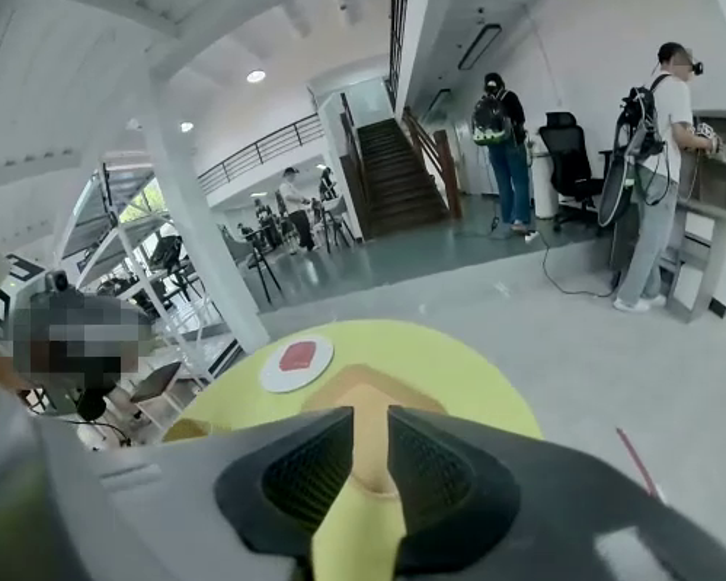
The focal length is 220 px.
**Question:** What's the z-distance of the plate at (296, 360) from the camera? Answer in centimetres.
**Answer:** 38.8 centimetres

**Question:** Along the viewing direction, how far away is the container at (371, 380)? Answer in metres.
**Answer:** 0.307 metres

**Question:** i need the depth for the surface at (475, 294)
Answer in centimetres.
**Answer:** 161.2 centimetres

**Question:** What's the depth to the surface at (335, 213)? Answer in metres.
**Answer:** 3.157 metres

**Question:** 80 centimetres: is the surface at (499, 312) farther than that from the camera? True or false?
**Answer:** True

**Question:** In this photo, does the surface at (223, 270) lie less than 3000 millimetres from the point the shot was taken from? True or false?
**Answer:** True

